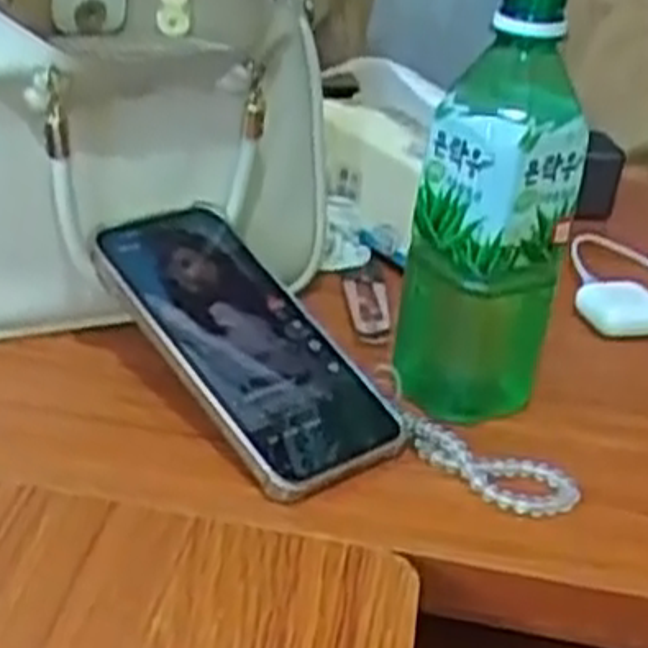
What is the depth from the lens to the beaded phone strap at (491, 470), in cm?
51.2
